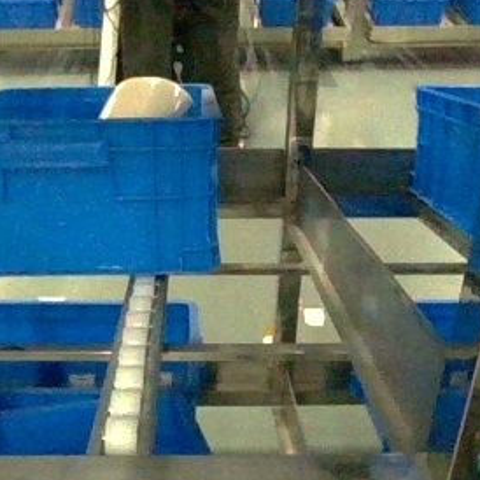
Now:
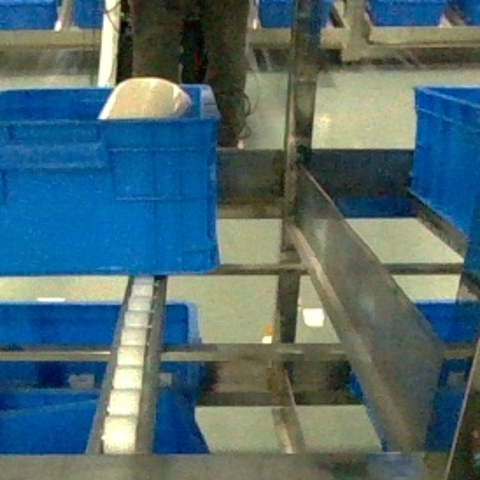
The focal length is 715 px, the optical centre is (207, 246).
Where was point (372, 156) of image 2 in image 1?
[373, 156]
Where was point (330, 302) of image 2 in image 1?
[331, 302]
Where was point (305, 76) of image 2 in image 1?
[307, 75]
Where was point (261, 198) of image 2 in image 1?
[263, 198]
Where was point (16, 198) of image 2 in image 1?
[17, 198]
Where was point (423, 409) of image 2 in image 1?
[425, 409]
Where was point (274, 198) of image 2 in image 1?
[275, 198]
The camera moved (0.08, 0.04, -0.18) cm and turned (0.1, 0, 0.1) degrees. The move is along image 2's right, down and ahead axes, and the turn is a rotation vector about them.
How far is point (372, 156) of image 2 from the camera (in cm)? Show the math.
Same point in image 1: (373, 156)
Lens distortion: small
Without the rotation = (373, 156) rotated by (-0.1, 0, -0.1) degrees = (373, 157)
Parallax in x = 373 − 372 = 1 px, too small to triangulate
Depth ≈ 110.8 cm
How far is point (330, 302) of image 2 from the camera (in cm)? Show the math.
Same point in image 1: (331, 302)
Lens distortion: small
Without the rotation = (331, 302) rotated by (-0.1, 0, -0.1) degrees = (331, 303)
Parallax in x = 331 − 330 = 1 px, too small to triangulate
Depth ≈ 78.6 cm
